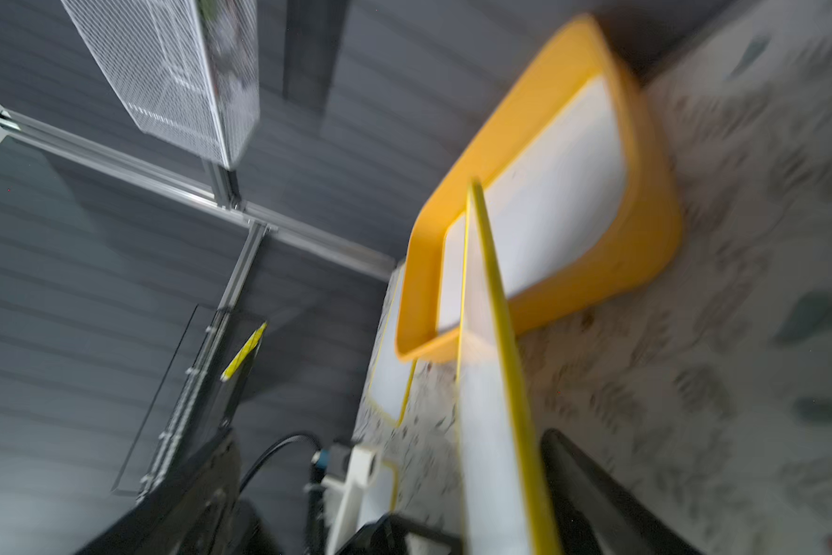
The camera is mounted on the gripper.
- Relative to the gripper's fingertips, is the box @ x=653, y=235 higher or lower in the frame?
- higher
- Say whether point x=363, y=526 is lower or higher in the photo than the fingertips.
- lower
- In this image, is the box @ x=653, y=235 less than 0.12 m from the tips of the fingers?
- no
